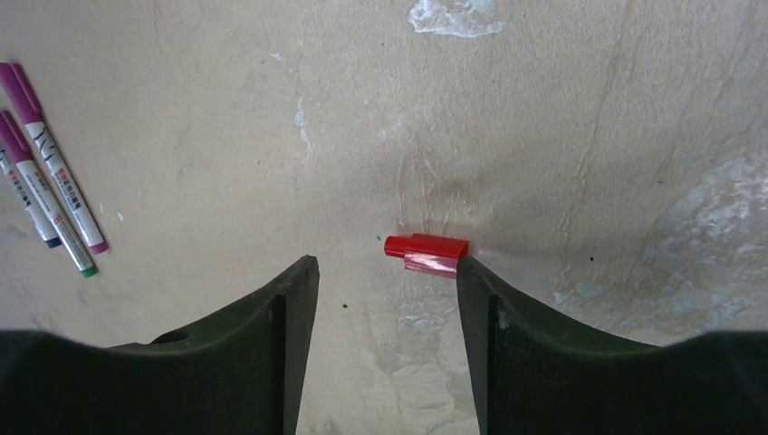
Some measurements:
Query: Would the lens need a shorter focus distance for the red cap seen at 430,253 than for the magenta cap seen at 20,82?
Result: Yes
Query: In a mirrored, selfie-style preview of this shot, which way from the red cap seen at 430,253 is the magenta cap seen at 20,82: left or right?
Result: Right
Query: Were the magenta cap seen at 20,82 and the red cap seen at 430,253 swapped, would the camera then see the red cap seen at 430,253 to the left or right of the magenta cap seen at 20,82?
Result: Left
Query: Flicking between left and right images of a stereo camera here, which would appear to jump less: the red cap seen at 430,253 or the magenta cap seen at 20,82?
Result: The magenta cap
